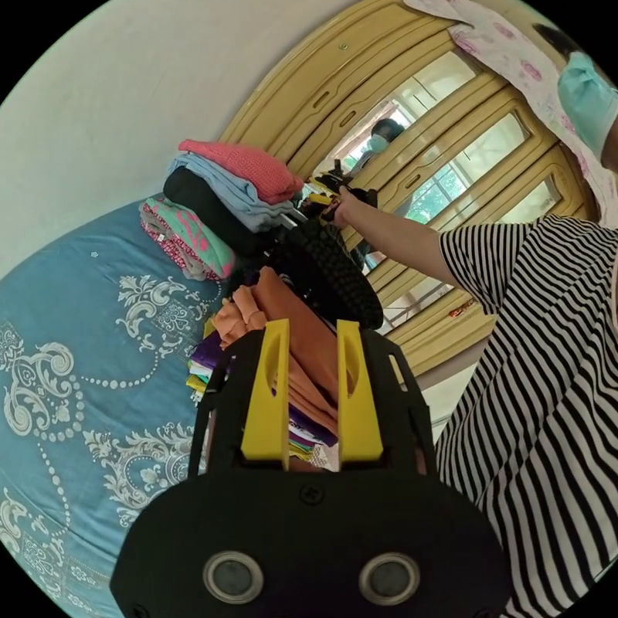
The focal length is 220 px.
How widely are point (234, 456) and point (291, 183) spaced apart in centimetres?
78.9

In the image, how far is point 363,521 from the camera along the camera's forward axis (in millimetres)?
35

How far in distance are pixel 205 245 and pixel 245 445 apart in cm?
67.1

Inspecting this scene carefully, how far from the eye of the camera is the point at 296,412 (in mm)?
427

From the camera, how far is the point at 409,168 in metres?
0.783

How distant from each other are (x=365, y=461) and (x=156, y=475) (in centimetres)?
52.2

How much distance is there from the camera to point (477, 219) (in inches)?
31.53

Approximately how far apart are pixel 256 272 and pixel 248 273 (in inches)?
1.16

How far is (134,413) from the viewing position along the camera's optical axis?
0.357m

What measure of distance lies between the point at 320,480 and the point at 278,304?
0.470 metres

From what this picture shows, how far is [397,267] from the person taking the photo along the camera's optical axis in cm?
110.3

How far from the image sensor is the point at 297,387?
1.383 feet

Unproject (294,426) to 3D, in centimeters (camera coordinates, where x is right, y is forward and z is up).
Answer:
(-3.3, 44.2, -26.5)

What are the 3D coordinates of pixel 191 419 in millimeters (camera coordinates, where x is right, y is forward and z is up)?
(-290, 437, -263)

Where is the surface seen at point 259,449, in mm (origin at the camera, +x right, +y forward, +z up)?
(-16, 59, -44)

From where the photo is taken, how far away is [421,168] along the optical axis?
764 millimetres

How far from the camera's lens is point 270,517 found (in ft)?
0.120
